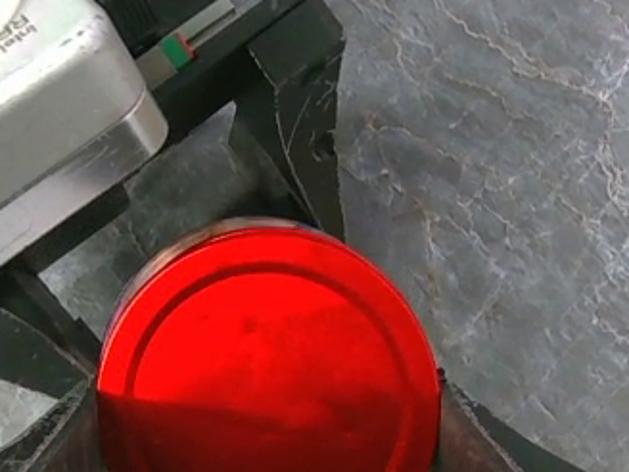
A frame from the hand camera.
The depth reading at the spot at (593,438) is 10.4 inches.
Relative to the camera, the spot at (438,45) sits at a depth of 10.6 inches.
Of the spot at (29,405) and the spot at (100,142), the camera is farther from the spot at (29,405).
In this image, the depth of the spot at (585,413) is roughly 10.4 inches.
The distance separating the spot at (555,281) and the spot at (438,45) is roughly 3.6 inches.
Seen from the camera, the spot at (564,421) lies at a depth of 10.4 inches.
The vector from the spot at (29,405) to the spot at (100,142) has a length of 7.7 inches.
